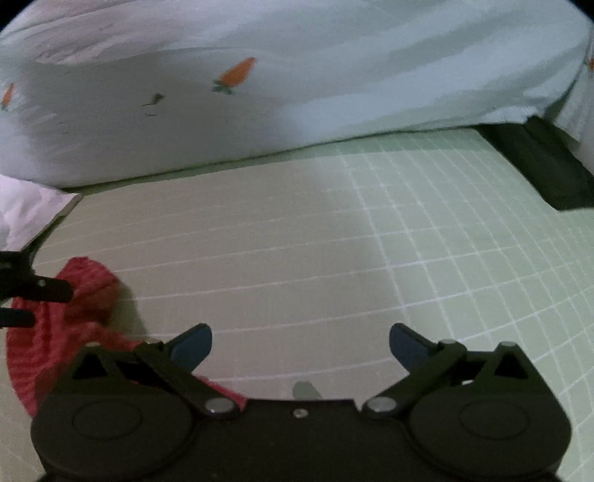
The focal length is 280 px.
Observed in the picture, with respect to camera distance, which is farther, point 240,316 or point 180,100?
point 180,100

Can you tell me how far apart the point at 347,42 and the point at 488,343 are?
0.357 m

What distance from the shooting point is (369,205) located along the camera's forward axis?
33.5 cm

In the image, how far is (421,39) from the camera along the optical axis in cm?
24.4

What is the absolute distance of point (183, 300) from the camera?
0.263 m

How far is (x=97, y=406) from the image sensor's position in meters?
0.044

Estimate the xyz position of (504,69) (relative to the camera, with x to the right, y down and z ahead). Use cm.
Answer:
(30.9, -29.0, 26.4)

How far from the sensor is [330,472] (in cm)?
3.7

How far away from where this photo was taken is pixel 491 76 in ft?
0.911

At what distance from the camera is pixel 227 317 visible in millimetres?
248

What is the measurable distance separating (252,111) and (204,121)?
0.069 m

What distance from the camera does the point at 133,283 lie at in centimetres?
28.1

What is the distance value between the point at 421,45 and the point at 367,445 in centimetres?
39.4

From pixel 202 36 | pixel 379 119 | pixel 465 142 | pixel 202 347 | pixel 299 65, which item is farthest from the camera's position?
pixel 465 142

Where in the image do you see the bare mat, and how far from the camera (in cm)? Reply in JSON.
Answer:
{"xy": [334, 260], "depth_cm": 28.3}

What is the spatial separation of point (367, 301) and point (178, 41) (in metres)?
0.358

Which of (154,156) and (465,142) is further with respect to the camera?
(465,142)

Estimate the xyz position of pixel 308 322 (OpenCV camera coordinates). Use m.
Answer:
(0.004, 0.058, 0.239)
